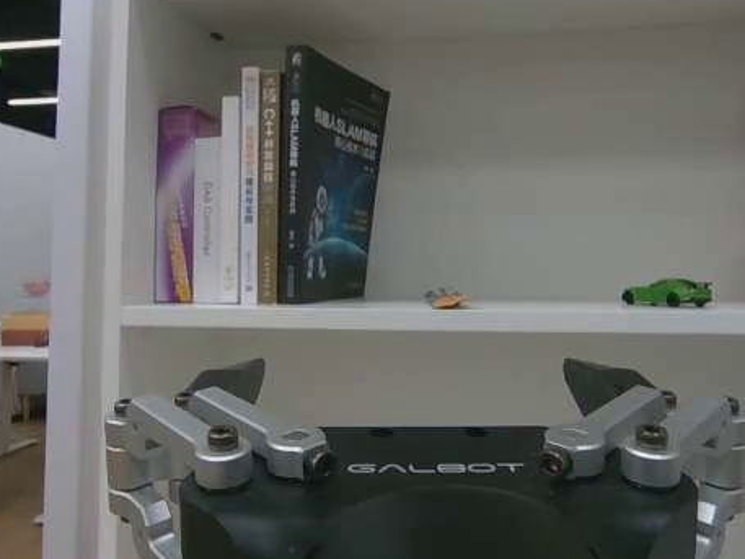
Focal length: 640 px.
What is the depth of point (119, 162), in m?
0.609
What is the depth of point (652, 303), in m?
0.579
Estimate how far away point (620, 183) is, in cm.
75.3
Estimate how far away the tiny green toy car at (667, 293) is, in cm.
54.5
